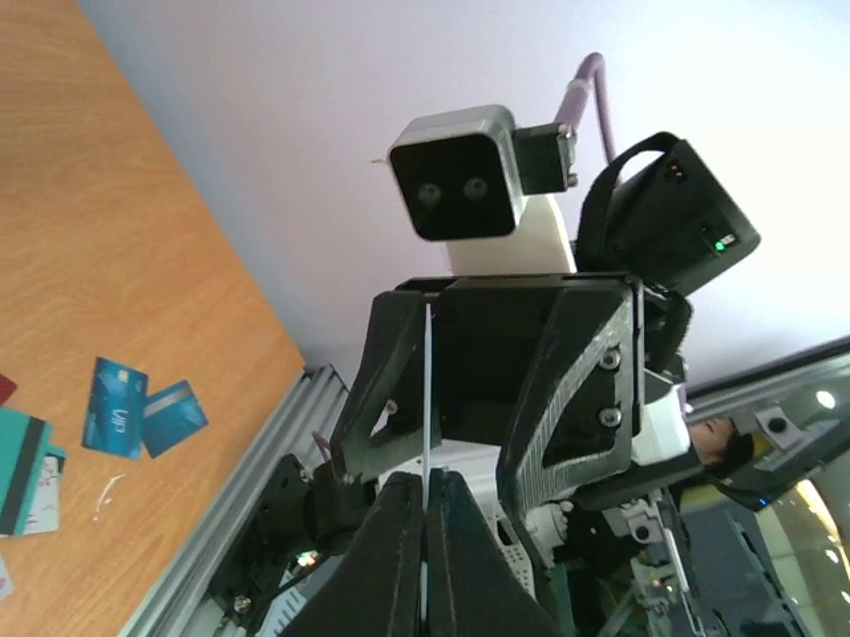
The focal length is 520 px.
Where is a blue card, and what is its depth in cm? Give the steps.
Position in the image: (120, 385)
Edges: (90, 403), (142, 412)
Apparent span = √((142 − 90)² + (412 − 403)²) = 53 px
Physical span ≈ 4.6 cm
Distance = focal length × physical span ÷ apparent span = 520 × 4.6 ÷ 53 = 45.1 cm
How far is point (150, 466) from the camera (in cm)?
46.6
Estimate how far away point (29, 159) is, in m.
0.475
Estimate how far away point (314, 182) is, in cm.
70.9
